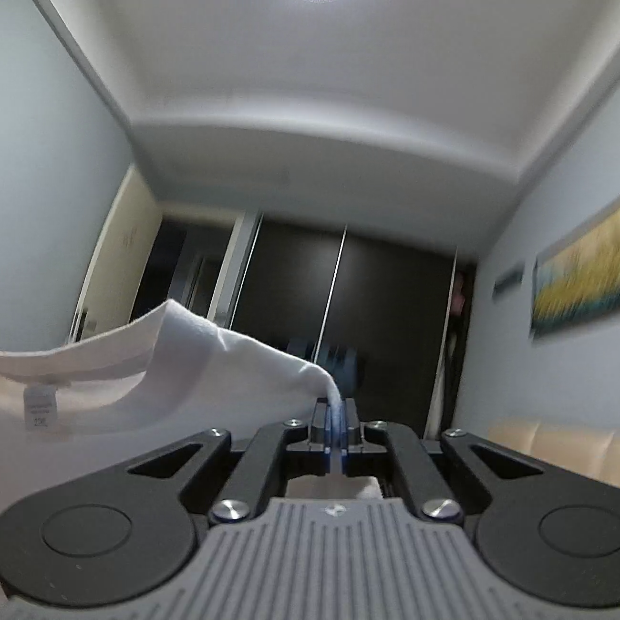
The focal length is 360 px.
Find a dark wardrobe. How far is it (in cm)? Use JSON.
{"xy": [342, 300], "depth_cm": 265.7}
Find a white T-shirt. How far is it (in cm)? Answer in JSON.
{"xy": [153, 382], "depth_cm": 14.1}
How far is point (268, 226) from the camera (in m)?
2.777
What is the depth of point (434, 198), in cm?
229.4
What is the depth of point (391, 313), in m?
2.645
